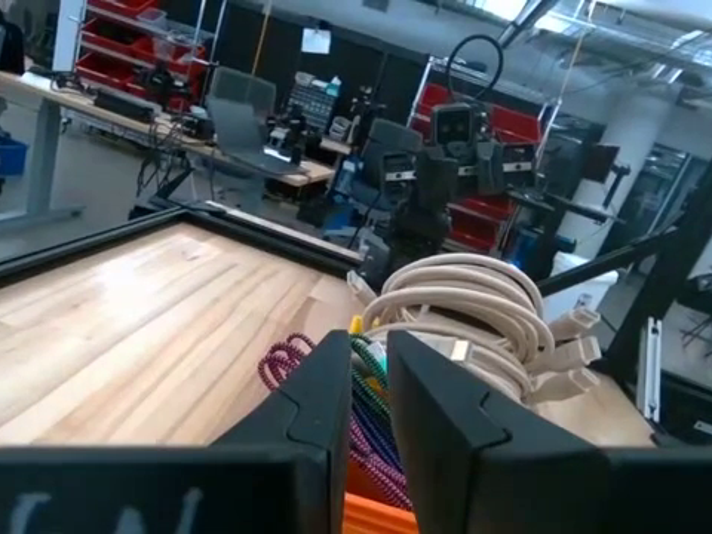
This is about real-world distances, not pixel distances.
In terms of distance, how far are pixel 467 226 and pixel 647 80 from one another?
202.6 centimetres

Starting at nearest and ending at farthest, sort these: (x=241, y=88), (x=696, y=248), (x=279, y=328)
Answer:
(x=279, y=328) < (x=696, y=248) < (x=241, y=88)

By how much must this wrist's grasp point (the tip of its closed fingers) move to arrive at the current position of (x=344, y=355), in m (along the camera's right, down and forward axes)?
(-0.006, -0.003, -0.019)

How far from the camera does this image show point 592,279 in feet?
2.506

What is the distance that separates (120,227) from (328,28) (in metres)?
4.787

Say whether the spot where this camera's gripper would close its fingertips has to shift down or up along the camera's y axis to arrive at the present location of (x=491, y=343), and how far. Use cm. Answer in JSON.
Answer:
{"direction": "down", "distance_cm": 3.6}

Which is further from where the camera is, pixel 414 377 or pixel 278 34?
pixel 278 34

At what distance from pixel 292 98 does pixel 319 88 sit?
296mm

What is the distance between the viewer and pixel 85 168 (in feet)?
12.396

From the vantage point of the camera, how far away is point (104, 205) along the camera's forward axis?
10.380 ft

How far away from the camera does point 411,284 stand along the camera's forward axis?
1.221 ft

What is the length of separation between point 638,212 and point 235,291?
4544mm

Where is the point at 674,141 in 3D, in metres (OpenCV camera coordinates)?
(2.790, -1.102, 4.369)

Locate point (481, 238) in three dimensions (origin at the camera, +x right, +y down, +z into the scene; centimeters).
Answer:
(111.5, -25.8, 438.0)

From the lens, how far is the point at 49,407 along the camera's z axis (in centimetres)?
31.8

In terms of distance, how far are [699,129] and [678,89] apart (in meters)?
0.394

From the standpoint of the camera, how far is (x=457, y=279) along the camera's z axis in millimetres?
366

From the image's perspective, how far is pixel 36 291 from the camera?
17.52 inches

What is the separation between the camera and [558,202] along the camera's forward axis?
403.9 cm

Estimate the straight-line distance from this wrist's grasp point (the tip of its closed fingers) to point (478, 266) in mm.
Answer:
278

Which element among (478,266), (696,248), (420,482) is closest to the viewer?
(420,482)

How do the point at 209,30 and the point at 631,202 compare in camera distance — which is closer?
the point at 631,202

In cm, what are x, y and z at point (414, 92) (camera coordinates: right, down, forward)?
(57.1, -172.0, 479.1)

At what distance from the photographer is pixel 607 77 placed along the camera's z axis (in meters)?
4.445

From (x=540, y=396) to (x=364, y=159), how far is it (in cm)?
416.3

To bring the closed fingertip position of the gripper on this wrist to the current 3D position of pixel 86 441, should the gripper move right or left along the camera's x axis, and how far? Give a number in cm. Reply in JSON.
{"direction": "left", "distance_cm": 18.1}

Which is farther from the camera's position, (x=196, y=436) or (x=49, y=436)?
(x=196, y=436)
